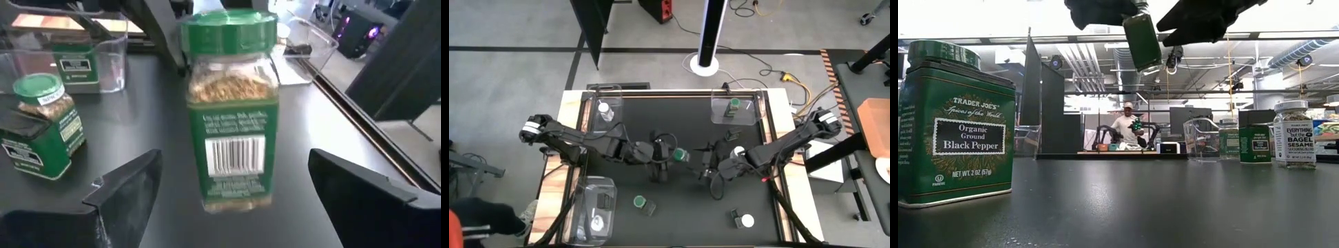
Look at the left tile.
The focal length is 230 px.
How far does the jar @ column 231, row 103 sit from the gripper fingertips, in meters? 0.030
